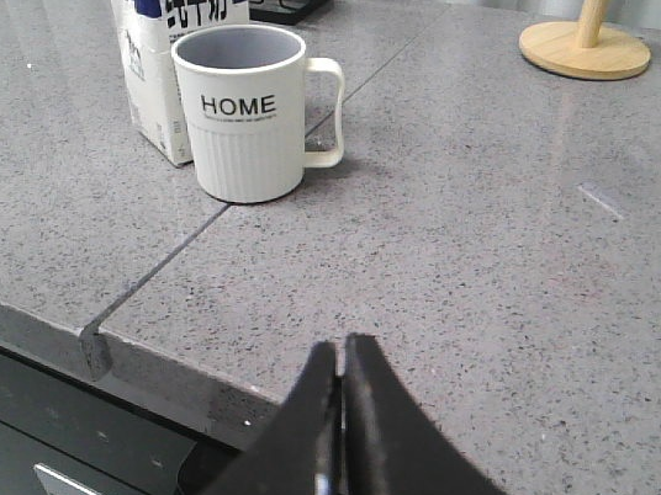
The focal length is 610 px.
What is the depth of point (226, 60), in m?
0.414
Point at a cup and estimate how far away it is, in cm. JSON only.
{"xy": [249, 111], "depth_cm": 36.5}
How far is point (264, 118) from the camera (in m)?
0.372
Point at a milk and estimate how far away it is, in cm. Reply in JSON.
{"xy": [170, 42], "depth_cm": 39.9}
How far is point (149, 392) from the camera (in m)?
0.326
